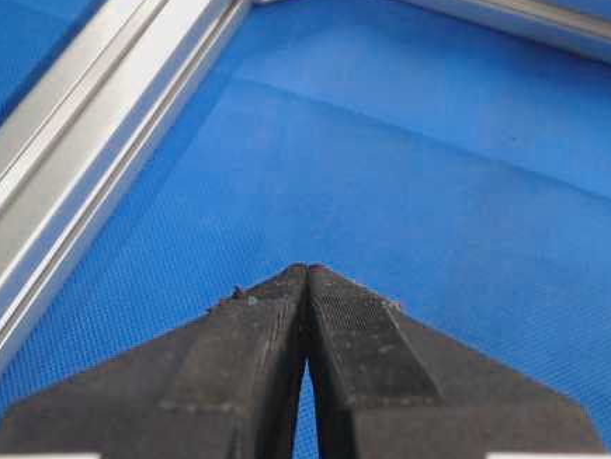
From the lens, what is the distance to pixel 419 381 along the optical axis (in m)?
0.085

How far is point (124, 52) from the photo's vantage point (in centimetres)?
26.3

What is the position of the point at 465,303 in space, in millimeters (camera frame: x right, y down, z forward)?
(42, 19, 232)

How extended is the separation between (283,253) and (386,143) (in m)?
0.051

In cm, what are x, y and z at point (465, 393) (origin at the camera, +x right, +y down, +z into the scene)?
(1.4, 1.5, 8.0)

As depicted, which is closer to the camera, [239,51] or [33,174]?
[33,174]

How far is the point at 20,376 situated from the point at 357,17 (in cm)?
16.4

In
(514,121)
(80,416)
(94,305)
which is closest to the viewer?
(80,416)

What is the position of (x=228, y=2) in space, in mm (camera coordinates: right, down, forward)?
(-25, -74, 291)

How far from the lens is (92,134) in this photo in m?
0.239

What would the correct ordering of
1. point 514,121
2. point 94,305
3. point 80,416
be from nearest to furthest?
point 80,416 → point 94,305 → point 514,121

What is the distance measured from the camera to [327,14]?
305 mm

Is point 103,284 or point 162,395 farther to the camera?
point 103,284

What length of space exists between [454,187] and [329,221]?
0.039 metres

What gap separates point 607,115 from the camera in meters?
0.281

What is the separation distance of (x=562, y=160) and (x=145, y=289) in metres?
0.128

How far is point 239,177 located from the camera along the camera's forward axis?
25.7 centimetres

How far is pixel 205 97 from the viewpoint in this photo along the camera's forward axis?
277 millimetres

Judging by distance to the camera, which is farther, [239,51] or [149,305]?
[239,51]

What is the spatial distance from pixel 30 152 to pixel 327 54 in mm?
106

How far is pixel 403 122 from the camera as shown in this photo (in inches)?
10.77

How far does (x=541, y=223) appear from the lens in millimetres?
251

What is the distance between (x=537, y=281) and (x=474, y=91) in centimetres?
7.4
